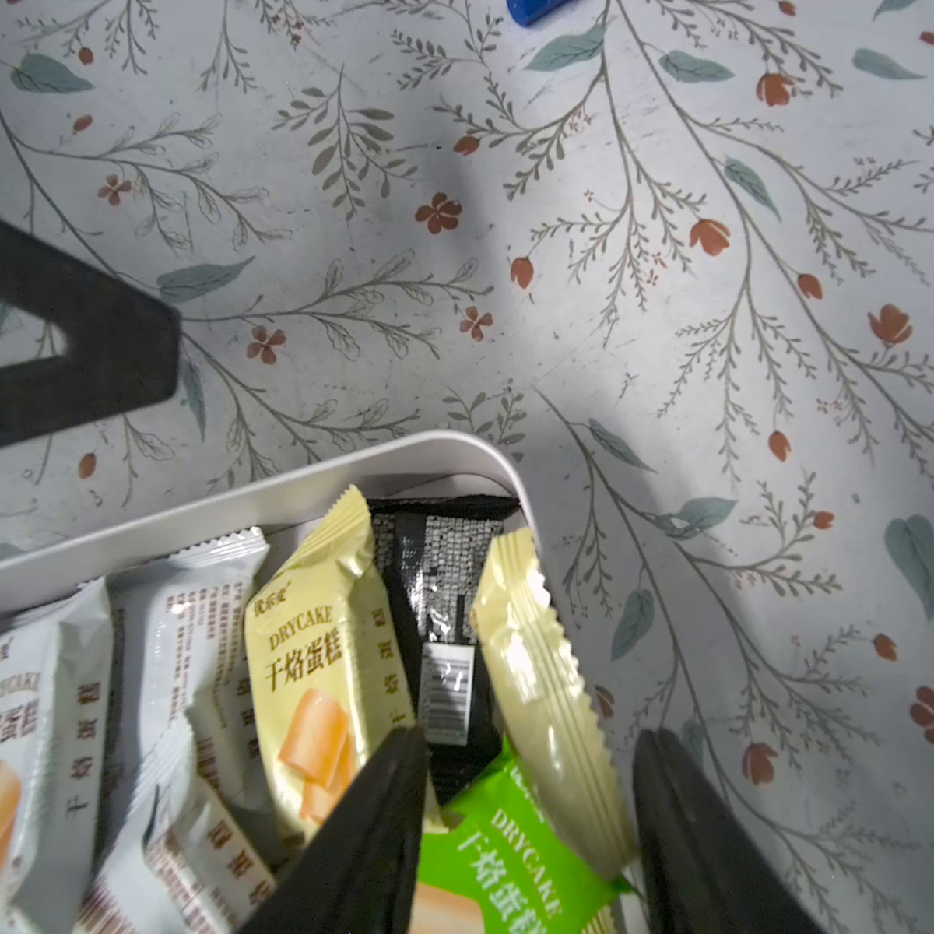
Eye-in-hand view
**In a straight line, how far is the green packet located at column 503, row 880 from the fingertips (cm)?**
Looks like 6.0 centimeters.

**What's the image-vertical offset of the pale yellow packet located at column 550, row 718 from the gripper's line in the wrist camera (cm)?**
Should be 0.4 centimeters up.

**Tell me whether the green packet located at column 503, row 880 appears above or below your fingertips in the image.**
In the image, the green packet located at column 503, row 880 is below the fingertips.

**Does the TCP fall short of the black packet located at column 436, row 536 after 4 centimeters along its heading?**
Yes

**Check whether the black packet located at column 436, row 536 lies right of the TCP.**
No

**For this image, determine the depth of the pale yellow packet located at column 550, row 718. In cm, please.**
9.7 centimeters.

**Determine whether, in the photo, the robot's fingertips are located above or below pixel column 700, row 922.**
The robot's fingertips appear above pixel column 700, row 922 in the photo.

